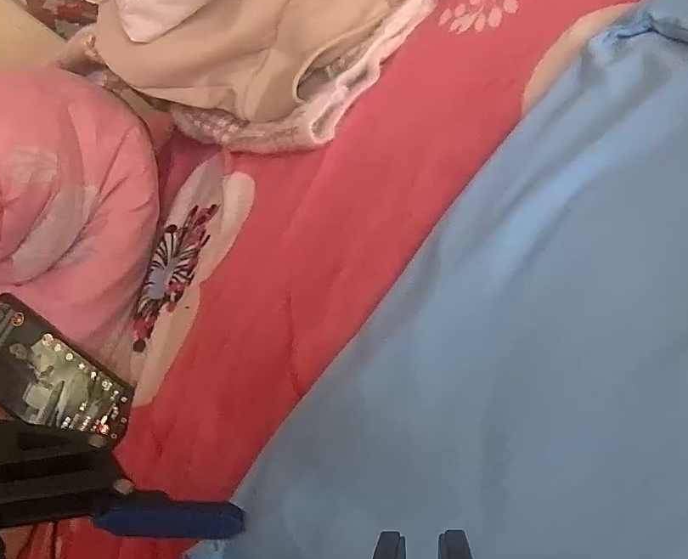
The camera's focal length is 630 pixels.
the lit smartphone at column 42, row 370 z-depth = 0.451 meters.
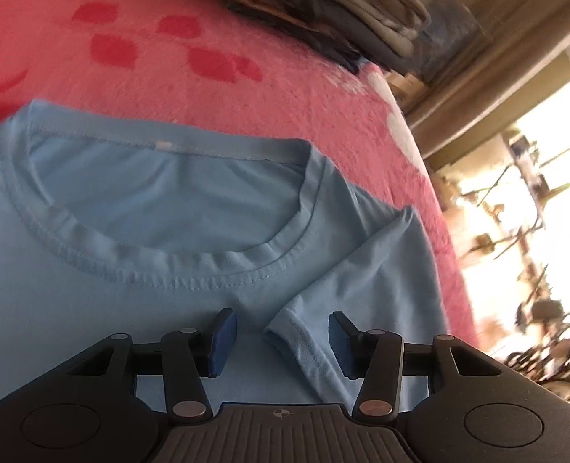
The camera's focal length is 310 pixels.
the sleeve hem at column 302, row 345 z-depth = 0.151 meters.
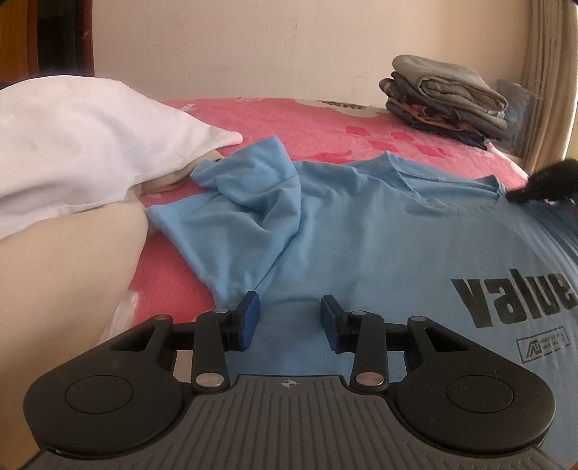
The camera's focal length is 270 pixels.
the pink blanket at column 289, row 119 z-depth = 0.464 meters.
